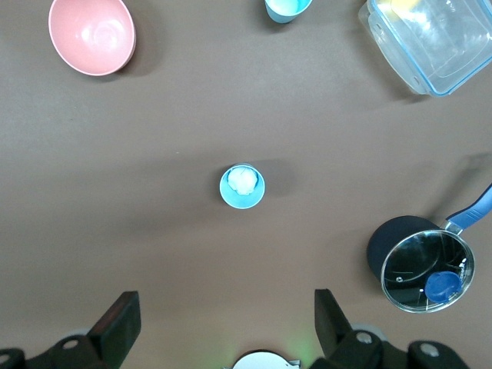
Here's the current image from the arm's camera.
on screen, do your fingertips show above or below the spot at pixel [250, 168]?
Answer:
Below
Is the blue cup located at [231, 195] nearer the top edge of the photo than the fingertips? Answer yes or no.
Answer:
Yes
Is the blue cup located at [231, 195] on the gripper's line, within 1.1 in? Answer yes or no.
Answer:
Yes
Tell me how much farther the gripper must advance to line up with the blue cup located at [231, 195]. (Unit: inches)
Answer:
15.7
